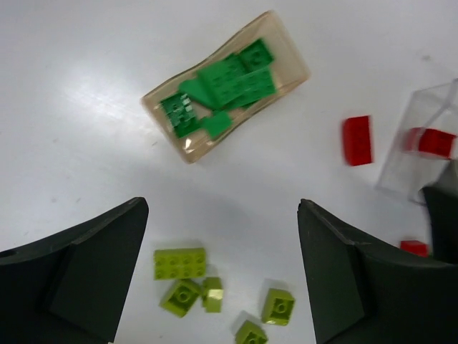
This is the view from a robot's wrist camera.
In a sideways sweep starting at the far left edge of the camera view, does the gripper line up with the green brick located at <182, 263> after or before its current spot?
Before
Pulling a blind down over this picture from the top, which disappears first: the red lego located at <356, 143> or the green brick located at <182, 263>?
The red lego
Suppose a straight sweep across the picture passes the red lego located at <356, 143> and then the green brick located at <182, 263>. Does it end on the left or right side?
Left
